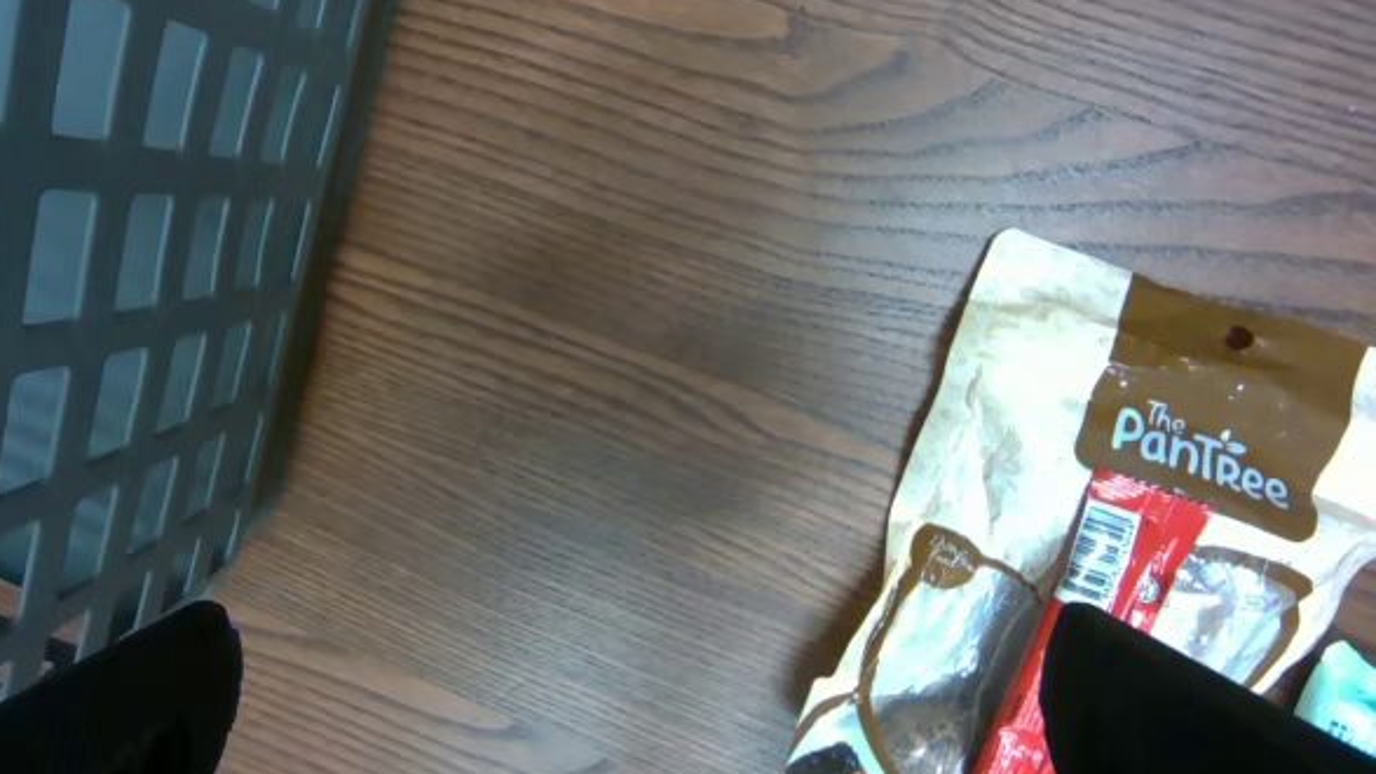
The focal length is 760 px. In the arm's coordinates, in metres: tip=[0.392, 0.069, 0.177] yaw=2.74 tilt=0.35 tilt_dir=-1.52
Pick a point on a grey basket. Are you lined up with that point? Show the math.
Grey basket: pixel (118, 118)
Spot straight below the gripper: (704, 398)
Offset right in the picture ≈ -0.103 m
Offset up in the picture ≈ 0.074 m
Picture right, in the arm's axes = (cos(yaw), sin(yaw)) = (cos(2.74), sin(2.74)) = (-0.920, 0.391)
Picture up, in the arm's axes = (-sin(yaw), cos(yaw)) = (-0.391, -0.920)
Move = offset right × picture right + offset up × picture up = -0.103 × (-0.920, 0.391) + 0.074 × (-0.391, -0.920) = (0.066, -0.108) m
Target = tip + move = (0.392, 0.069) + (0.066, -0.108) = (0.458, -0.039) m
Length of the move = √(0.066² + (-0.108)²) = 0.127 m
Lined up (within 0.02 m)? 0.127 ≥ 0.02, so no
